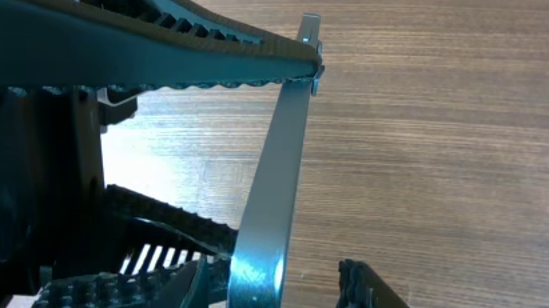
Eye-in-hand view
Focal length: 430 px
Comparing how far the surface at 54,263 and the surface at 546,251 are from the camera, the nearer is the surface at 54,263.
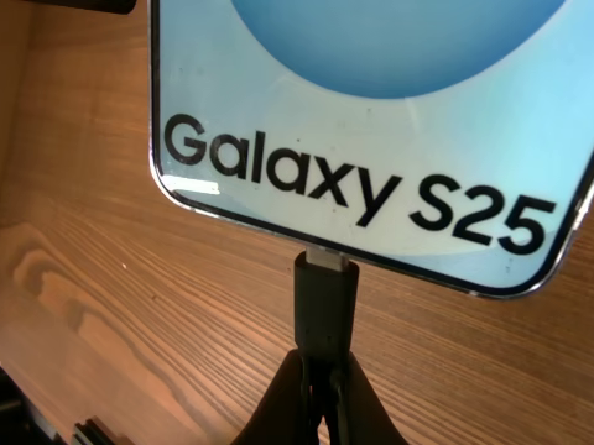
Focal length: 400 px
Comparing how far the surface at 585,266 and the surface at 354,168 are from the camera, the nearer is the surface at 354,168.
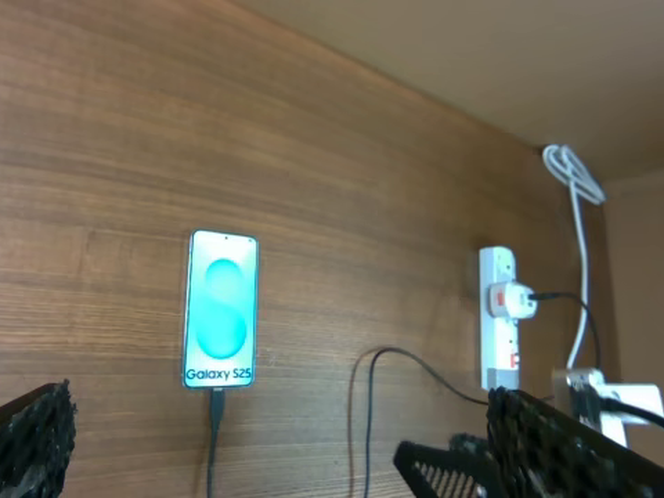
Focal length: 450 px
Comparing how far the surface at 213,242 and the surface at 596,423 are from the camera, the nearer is the surface at 596,423.
